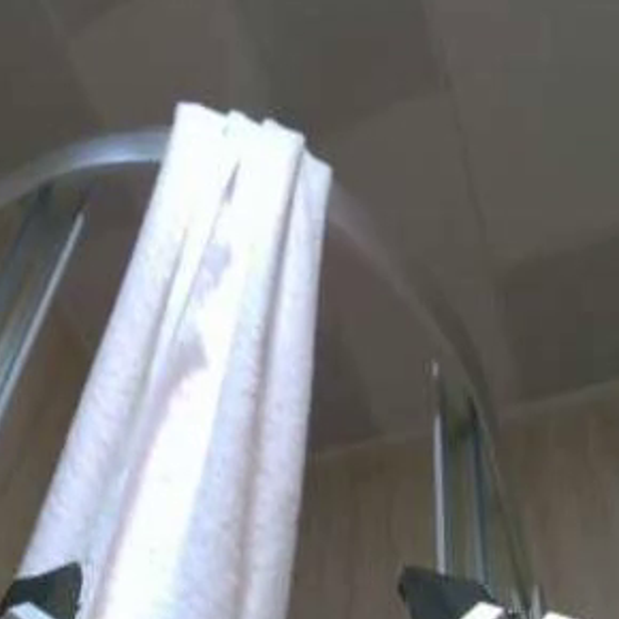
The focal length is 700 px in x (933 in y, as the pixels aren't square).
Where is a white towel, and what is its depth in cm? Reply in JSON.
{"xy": [191, 432], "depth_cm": 54.4}
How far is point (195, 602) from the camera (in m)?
0.43
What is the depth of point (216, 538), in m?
0.46
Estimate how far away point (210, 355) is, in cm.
60.9
